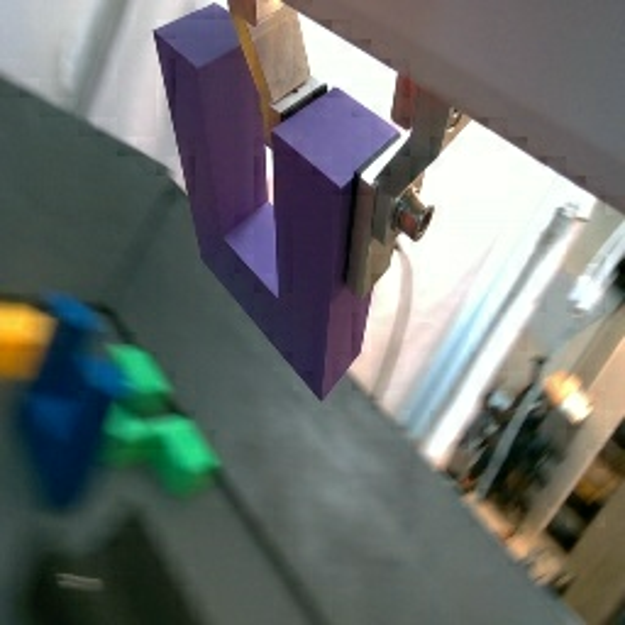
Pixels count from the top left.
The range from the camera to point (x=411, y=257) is 0.593 m.
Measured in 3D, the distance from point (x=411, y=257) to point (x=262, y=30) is 0.511 m.
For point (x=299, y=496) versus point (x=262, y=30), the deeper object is point (x=299, y=496).
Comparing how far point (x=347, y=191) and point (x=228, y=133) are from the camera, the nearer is point (x=347, y=191).
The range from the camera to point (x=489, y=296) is 0.517 m.
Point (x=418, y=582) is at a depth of 0.436 m.
